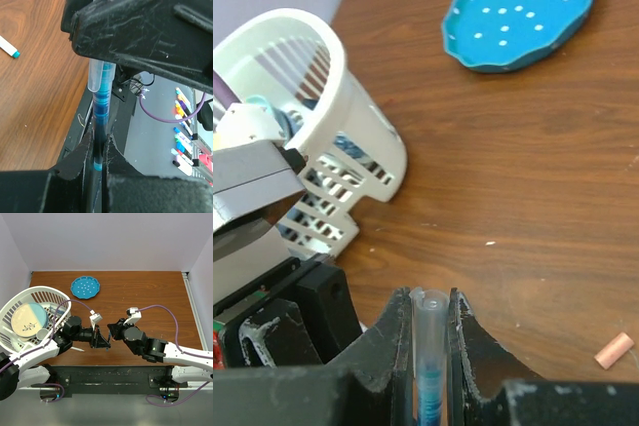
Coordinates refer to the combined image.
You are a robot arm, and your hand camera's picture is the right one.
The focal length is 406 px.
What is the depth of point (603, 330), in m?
0.326
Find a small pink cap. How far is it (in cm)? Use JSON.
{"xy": [613, 350], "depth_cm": 30.8}
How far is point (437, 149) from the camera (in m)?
0.488
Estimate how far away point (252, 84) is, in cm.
56.8
